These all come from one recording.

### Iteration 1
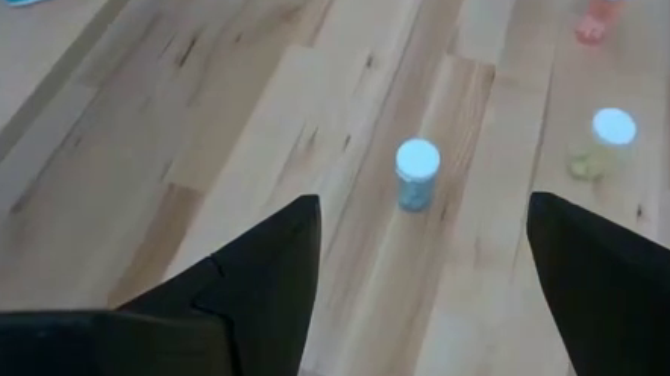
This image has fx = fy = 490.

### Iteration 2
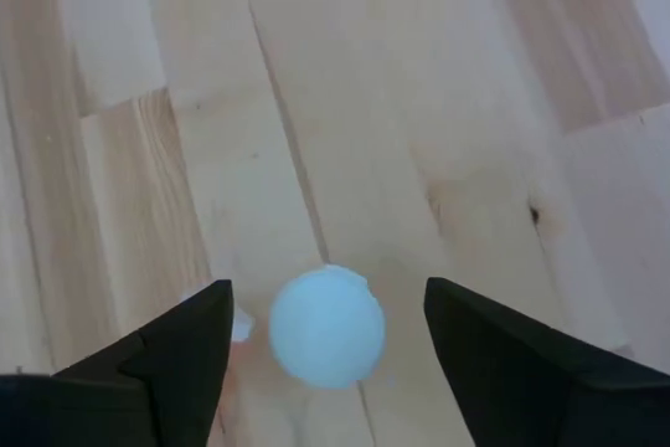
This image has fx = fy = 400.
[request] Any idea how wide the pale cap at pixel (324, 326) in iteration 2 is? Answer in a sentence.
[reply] Side to side, the width of the pale cap at pixel (324, 326) in iteration 2 is about 0.026 m.
